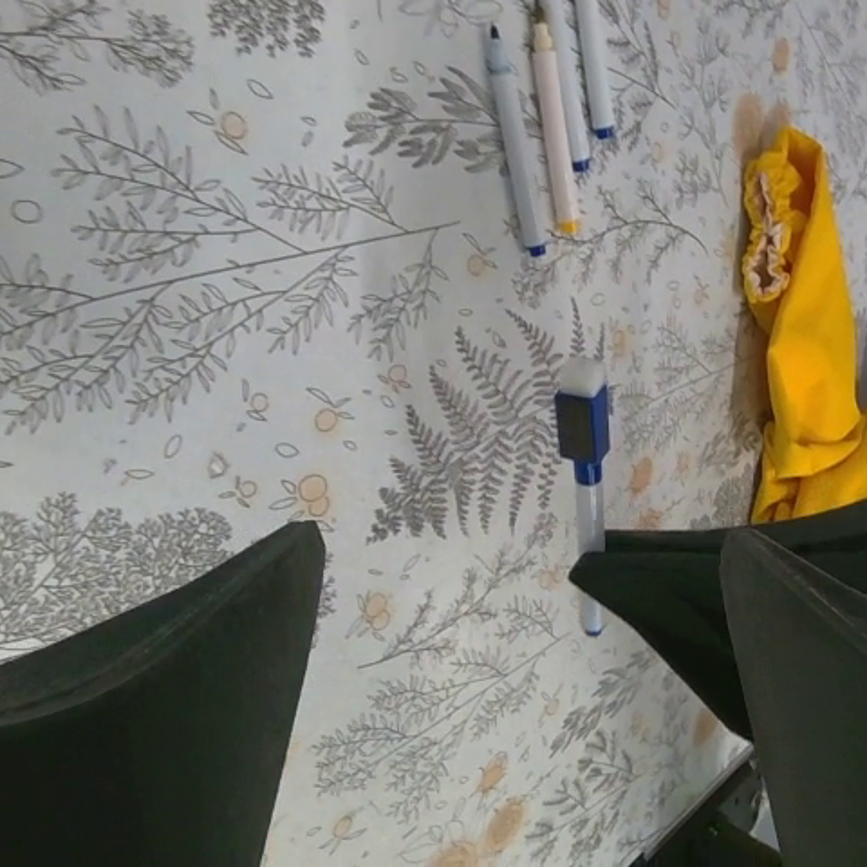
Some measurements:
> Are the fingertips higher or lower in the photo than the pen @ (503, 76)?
Lower
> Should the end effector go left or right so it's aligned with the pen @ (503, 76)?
Left
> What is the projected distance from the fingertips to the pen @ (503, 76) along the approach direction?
214 millimetres
